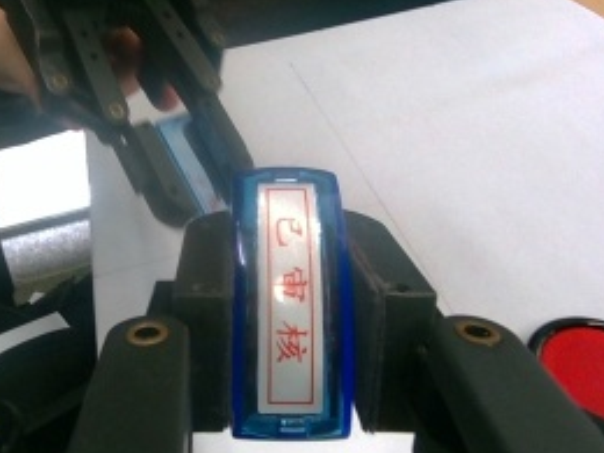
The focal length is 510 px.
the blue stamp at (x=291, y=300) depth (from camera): 9 cm.
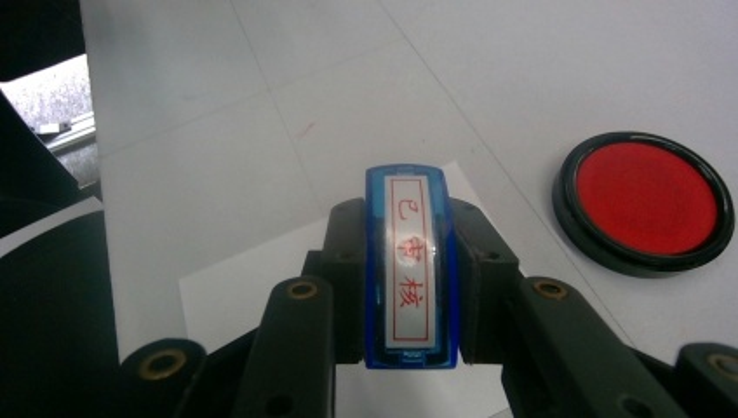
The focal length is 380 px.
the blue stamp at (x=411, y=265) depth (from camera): 9 cm.
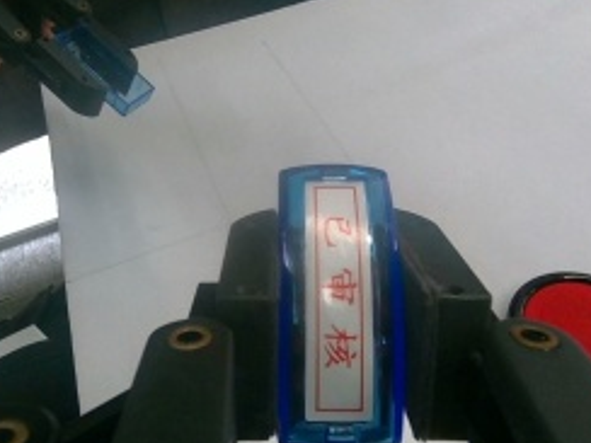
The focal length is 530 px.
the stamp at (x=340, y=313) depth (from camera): 9 cm.
